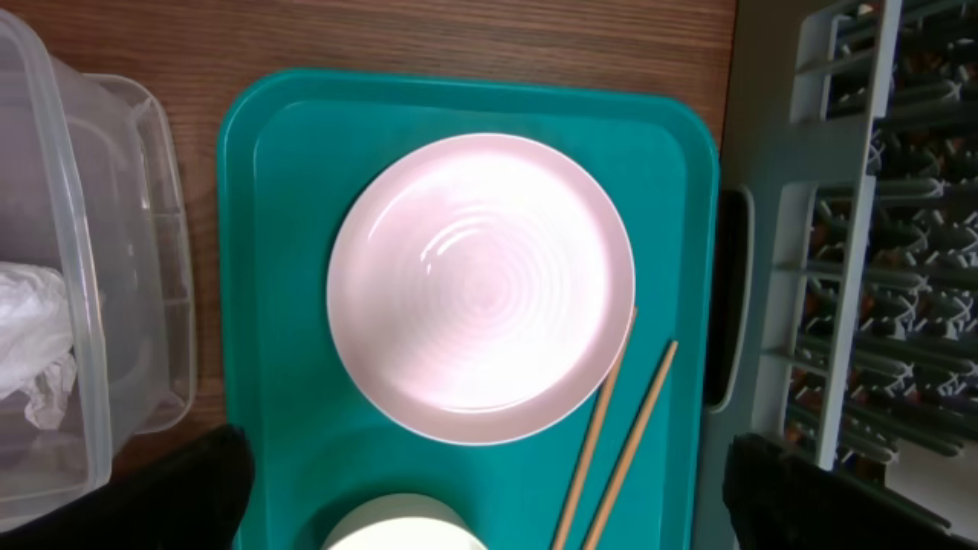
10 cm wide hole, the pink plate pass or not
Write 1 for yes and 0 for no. 0
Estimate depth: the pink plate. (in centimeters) Approximately 30.9 cm.
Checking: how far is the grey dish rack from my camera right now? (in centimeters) Approximately 27.4 cm.
